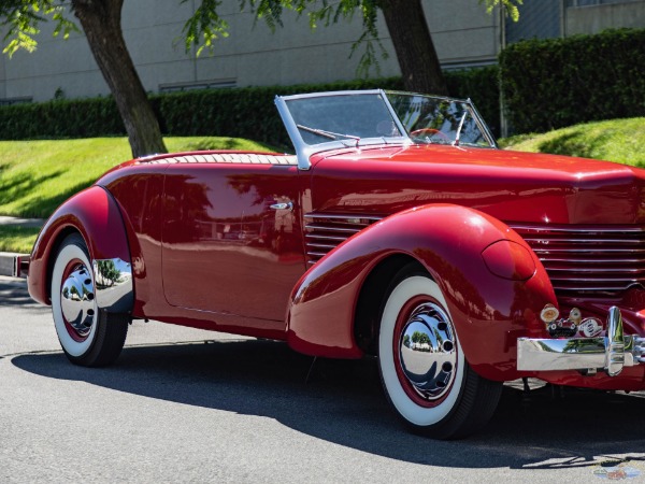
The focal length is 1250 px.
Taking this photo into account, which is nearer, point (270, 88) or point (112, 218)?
point (112, 218)

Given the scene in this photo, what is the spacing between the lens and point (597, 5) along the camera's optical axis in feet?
65.8

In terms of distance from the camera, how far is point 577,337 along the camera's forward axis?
522 cm

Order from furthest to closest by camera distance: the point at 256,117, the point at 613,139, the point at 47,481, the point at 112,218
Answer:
the point at 256,117
the point at 613,139
the point at 112,218
the point at 47,481

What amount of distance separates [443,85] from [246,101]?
9.46 m

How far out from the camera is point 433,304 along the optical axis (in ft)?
18.3

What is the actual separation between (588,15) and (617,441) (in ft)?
50.9

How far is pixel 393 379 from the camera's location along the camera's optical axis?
5.71 metres

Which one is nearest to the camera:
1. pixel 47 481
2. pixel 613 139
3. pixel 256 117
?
pixel 47 481

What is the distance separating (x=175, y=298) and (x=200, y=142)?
15.1 meters

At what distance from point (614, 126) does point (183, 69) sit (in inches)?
583

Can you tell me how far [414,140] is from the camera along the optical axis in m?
7.03

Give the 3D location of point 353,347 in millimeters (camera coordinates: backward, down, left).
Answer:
(-5965, 506, -146)

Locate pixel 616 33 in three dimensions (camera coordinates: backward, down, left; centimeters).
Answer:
(-1675, -279, -394)

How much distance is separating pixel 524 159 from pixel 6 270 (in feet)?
30.4

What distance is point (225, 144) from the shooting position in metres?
21.6

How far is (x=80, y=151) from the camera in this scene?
2414cm

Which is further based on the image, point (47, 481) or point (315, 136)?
point (315, 136)

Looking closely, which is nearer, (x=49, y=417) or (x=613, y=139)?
(x=49, y=417)

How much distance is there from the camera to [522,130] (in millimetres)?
17656

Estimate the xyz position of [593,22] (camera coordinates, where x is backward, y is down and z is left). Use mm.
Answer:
(-20000, -3520, -4346)

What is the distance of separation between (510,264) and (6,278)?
967 cm

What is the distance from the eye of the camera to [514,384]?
23.0 ft
